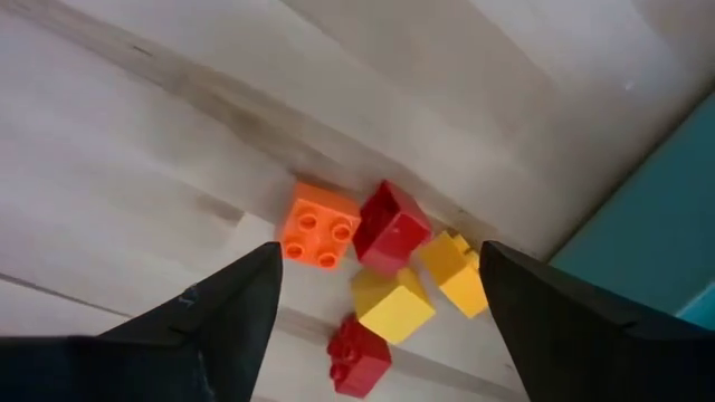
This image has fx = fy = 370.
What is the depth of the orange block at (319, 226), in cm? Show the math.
Actual size ≈ 3.5 cm
Edges: (307, 263), (332, 192)
Size in the image = √((332 - 307)² + (263 - 192)²) = 75 px
Depth = focal length · actual size / size in the image = 370 · 3.5 / 75 = 17.3 cm
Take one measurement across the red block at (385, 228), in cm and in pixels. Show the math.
Actual size ≈ 3.3 cm
Edges: (361, 208), (412, 251)
Size in the image = √((412 - 361)² + (251 - 208)²) = 67 px
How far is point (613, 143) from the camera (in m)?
0.195
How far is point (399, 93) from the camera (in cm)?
16.4
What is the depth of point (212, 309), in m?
0.065
